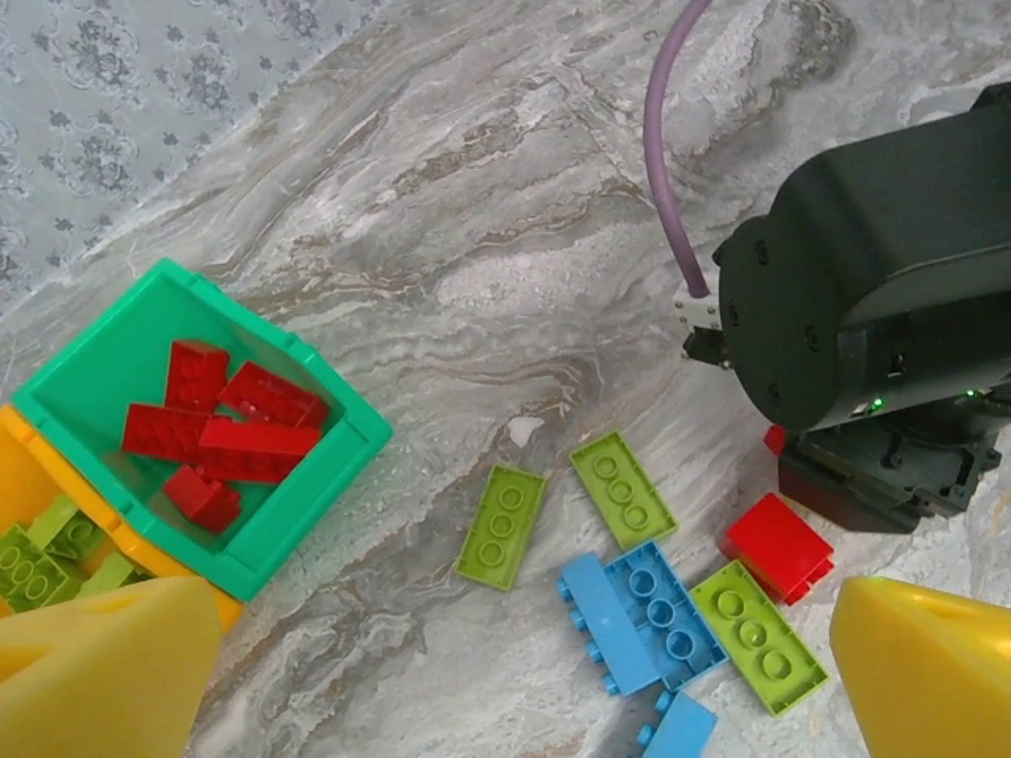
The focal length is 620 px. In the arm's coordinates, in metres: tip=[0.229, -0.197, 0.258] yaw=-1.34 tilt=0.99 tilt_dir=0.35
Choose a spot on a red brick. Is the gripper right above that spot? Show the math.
Red brick: pixel (777, 545)
Spot straight below the gripper: (613, 701)
Offset right in the image ≈ 0.084 m
Offset up in the image ≈ 0.064 m
Image right, in the arm's axes = (cos(yaw), sin(yaw)) = (cos(-1.34), sin(-1.34)) = (0.229, -0.973)
Image up, in the arm's axes = (-sin(yaw), cos(yaw)) = (0.973, 0.229)
Move = offset right × image right + offset up × image up = 0.084 × (0.229, -0.973) + 0.064 × (0.973, 0.229) = (0.082, -0.067) m
New position = tip + move = (0.229, -0.197) + (0.082, -0.067) = (0.311, -0.264) m
Length of the move = √(0.082² + (-0.067)²) = 0.106 m
Lined up (within 0.02 m)? 0.106 ≥ 0.02, so no
